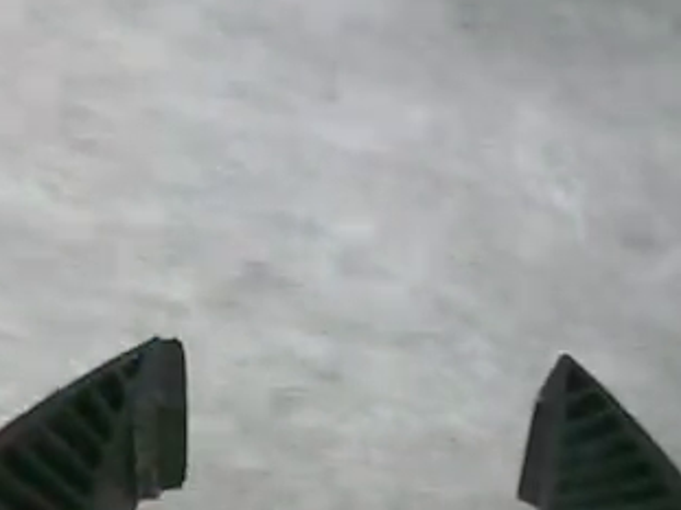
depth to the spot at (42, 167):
7.8 inches
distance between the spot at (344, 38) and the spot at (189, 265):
2.4 inches
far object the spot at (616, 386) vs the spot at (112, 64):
the spot at (616, 386)
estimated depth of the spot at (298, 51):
7.4 inches
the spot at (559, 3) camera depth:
7.4 inches
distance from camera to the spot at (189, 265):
8.4 inches
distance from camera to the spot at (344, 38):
7.4 inches
